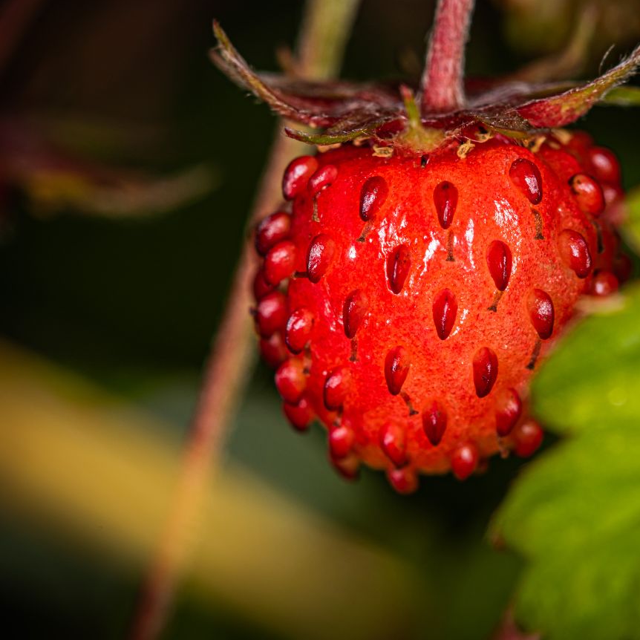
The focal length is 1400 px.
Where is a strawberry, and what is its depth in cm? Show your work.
Pixel: (428, 292)
Edge pixels: (298, 426), (583, 135)
Size in the image = √((583 − 298)² + (426 − 135)²) = 407 px
Actual size ≈ 1.1 cm
Depth = focal length × actual size ÷ size in the image = 1400 × 1.1 ÷ 407 = 3.8 cm
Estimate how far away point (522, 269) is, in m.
0.037
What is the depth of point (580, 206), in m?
0.038
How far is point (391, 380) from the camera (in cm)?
3.7
